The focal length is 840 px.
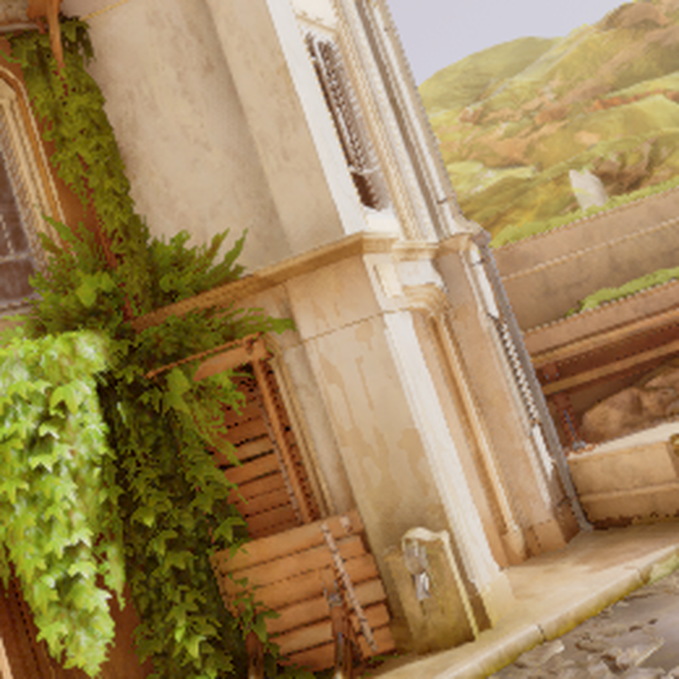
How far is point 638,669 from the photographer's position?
7.10 meters

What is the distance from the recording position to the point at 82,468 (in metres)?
9.44

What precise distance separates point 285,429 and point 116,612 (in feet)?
9.22

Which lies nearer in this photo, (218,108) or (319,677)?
(319,677)

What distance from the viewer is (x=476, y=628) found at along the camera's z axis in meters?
9.01

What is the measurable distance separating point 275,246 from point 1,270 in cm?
777

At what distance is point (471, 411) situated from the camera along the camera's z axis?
11.5 metres

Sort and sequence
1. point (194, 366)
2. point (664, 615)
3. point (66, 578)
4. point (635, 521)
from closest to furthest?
point (664, 615) < point (66, 578) < point (194, 366) < point (635, 521)

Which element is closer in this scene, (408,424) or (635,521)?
(408,424)

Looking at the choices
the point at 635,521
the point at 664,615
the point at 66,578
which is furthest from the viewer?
the point at 635,521

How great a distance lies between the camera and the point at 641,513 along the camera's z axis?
36.2 ft

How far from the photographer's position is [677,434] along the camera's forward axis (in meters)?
10.5

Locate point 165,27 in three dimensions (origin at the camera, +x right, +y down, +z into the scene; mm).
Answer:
(-2117, -3861, 10296)

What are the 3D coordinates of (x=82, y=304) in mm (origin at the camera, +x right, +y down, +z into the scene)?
(-2999, -431, 10009)

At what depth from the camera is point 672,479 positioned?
34.6 feet

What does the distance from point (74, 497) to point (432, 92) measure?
26.2m

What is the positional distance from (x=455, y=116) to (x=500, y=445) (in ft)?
58.4

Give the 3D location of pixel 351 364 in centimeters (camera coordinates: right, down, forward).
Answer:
(16, 27, 945)

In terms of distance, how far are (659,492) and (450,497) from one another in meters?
3.29

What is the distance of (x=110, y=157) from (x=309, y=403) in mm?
3895

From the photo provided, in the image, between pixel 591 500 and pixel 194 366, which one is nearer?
pixel 194 366

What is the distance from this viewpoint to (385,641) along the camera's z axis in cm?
939

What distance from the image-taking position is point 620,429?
12.4 meters
